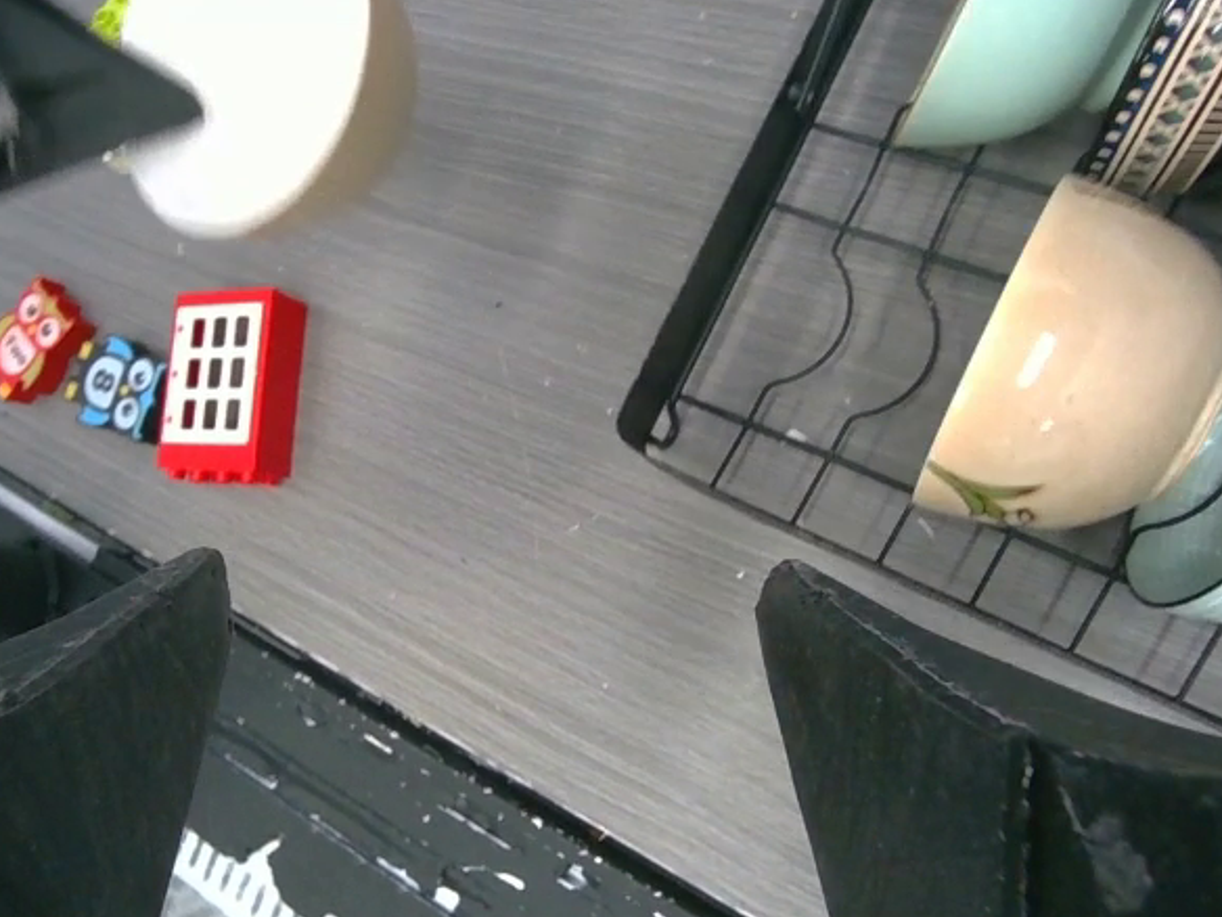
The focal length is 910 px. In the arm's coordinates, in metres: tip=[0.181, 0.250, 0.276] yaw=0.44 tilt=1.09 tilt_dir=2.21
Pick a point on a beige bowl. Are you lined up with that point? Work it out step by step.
Beige bowl: at (1089, 365)
Where the gripper would land if lowered straight down: (724, 608)
Gap right in the picture ~ 0.120 m
Gap up in the picture ~ 0.062 m
Picture right, in the arm's axes = (cos(yaw), sin(yaw)) = (cos(0.44), sin(0.44)) = (0.905, 0.426)
Picture up, in the arm's axes = (-sin(yaw), cos(yaw)) = (-0.426, 0.905)
Move = gap right * picture right + gap up * picture up = 0.120 * (0.905, 0.426) + 0.062 * (-0.426, 0.905) = (0.082, 0.107) m
Target = tip + move = (0.181, 0.250) + (0.082, 0.107) = (0.263, 0.357) m
Length of the move = sqrt(0.082**2 + 0.107**2) = 0.135 m
Lined up (within 0.02 m)? 0.135 >= 0.02, so no
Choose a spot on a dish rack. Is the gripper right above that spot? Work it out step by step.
Dish rack: at (743, 189)
Where the gripper would land if lowered straight down: (724, 608)
Gap right in the picture ~ 0.025 m
Gap up in the picture ~ 0.158 m
Picture right, in the arm's axes = (cos(yaw), sin(yaw)) = (cos(0.44), sin(0.44)) = (0.905, 0.426)
Picture up, in the arm's axes = (-sin(yaw), cos(yaw)) = (-0.426, 0.905)
Move = gap right * picture right + gap up * picture up = 0.025 * (0.905, 0.426) + 0.158 * (-0.426, 0.905) = (-0.045, 0.154) m
Target = tip + move = (0.181, 0.250) + (-0.045, 0.154) = (0.136, 0.404) m
Length of the move = sqrt((-0.045)**2 + 0.154**2) = 0.160 m
Lined up (within 0.02 m)? 0.160 >= 0.02, so no
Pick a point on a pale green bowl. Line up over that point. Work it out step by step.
Pale green bowl: at (1026, 40)
Where the gripper would land if lowered straight down: (724, 608)
Gap right in the picture ~ 0.118 m
Gap up in the picture ~ 0.172 m
Picture right, in the arm's axes = (cos(yaw), sin(yaw)) = (cos(0.44), sin(0.44)) = (0.905, 0.426)
Picture up, in the arm's axes = (-sin(yaw), cos(yaw)) = (-0.426, 0.905)
Move = gap right * picture right + gap up * picture up = 0.118 * (0.905, 0.426) + 0.172 * (-0.426, 0.905) = (0.034, 0.206) m
Target = tip + move = (0.181, 0.250) + (0.034, 0.206) = (0.215, 0.456) m
Length of the move = sqrt(0.034**2 + 0.206**2) = 0.209 m
Lined up to begin with (within 0.02 m)? 0.209 >= 0.02, so no
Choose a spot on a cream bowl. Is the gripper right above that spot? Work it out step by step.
Cream bowl: at (262, 82)
Where the gripper would land if lowered straight down: (724, 608)
Gap right in the picture ~ -0.125 m
Gap up in the picture ~ 0.180 m
Picture right, in the arm's axes = (cos(yaw), sin(yaw)) = (cos(0.44), sin(0.44)) = (0.905, 0.426)
Picture up, in the arm's axes = (-sin(yaw), cos(yaw)) = (-0.426, 0.905)
Move = gap right * picture right + gap up * picture up = -0.125 * (0.905, 0.426) + 0.180 * (-0.426, 0.905) = (-0.190, 0.110) m
Target = tip + move = (0.181, 0.250) + (-0.190, 0.110) = (-0.009, 0.360) m
Length of the move = sqrt((-0.190)**2 + 0.110**2) = 0.220 m
Lined up (within 0.02 m)? 0.220 >= 0.02, so no
